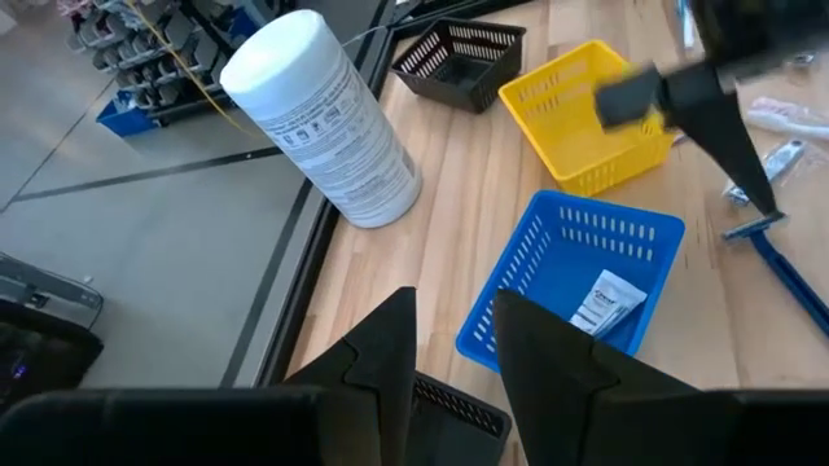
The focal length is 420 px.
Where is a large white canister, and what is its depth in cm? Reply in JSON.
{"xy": [324, 117], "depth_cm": 36.5}
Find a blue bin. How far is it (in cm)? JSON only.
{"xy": [577, 277], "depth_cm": 35.6}
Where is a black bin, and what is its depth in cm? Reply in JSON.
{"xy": [460, 58], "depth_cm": 59.7}
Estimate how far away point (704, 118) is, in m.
0.231
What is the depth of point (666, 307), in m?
0.319
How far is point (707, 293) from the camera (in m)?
0.312
